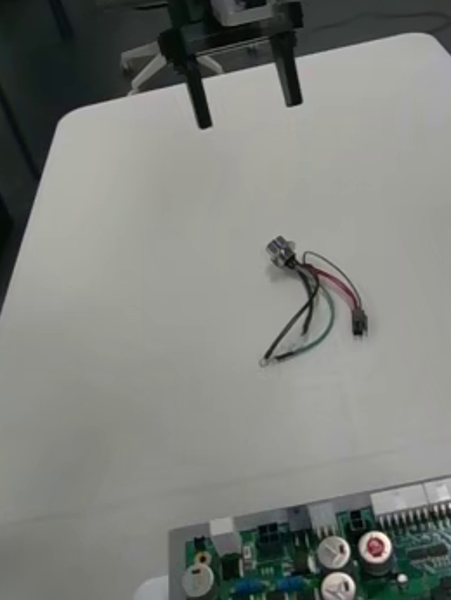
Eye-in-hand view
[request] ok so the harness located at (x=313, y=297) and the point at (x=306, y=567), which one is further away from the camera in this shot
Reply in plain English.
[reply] Of the harness located at (x=313, y=297) and the point at (x=306, y=567), the more remote from the camera is the harness located at (x=313, y=297).
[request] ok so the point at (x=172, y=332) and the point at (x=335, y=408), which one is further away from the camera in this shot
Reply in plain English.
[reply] Of the point at (x=172, y=332) and the point at (x=335, y=408), the more remote from the camera is the point at (x=172, y=332).
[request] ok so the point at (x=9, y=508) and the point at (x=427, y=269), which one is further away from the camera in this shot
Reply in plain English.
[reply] Of the point at (x=9, y=508) and the point at (x=427, y=269), the more remote from the camera is the point at (x=427, y=269).
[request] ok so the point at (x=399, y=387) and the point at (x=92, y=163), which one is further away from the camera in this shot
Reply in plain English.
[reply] Of the point at (x=399, y=387) and the point at (x=92, y=163), the more remote from the camera is the point at (x=92, y=163).
